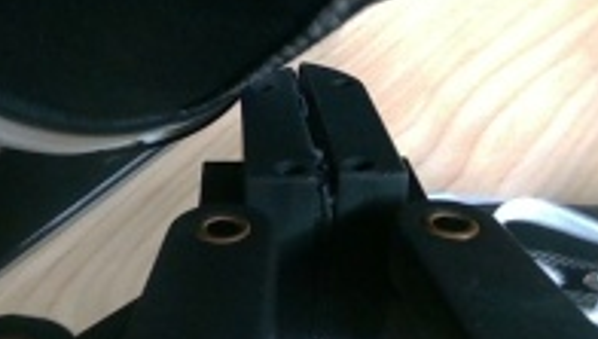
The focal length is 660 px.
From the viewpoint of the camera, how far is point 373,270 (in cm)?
9.2

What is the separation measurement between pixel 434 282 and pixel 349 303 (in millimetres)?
25

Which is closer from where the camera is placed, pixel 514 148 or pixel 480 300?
pixel 480 300

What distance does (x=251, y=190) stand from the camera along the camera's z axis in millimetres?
88

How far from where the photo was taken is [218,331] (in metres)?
0.062

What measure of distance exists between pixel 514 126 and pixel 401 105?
0.054m

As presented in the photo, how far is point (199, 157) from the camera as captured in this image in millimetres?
234

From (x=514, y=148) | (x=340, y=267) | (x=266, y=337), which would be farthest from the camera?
(x=514, y=148)

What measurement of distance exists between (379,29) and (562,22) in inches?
3.95

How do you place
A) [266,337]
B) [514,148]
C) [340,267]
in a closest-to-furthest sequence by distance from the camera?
[266,337] → [340,267] → [514,148]

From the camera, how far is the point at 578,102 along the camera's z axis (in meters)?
0.307

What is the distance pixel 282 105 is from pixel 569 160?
0.217 metres

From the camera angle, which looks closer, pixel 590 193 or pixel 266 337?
pixel 266 337

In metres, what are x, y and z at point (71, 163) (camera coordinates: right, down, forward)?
(-0.074, -0.002, 0.209)

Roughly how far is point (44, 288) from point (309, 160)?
141 mm

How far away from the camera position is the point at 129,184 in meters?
0.221

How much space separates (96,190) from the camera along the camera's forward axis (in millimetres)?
211

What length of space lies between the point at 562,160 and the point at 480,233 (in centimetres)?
23.3

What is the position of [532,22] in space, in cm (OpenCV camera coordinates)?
(10.8, -6.9, 31.4)

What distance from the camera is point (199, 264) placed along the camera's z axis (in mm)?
72

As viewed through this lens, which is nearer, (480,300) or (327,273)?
(480,300)

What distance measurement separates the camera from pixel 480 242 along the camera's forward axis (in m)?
0.077

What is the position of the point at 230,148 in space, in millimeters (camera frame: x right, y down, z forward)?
(-25, -8, 238)
